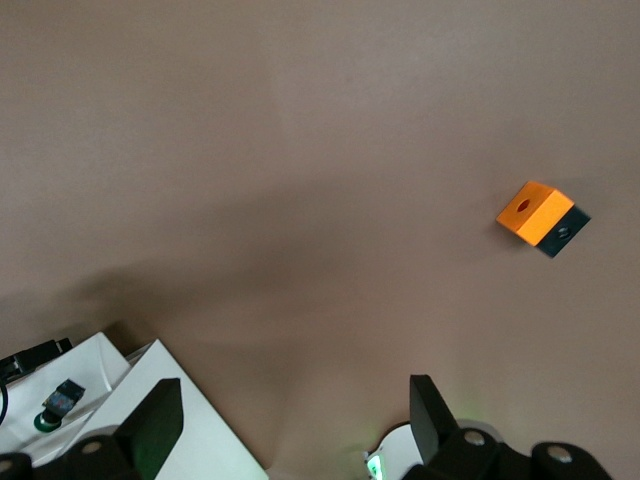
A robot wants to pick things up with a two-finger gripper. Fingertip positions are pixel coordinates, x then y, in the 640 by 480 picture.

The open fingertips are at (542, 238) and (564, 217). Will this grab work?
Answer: No

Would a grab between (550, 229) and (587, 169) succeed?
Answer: No

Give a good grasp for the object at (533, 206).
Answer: [[516, 242], [554, 185]]

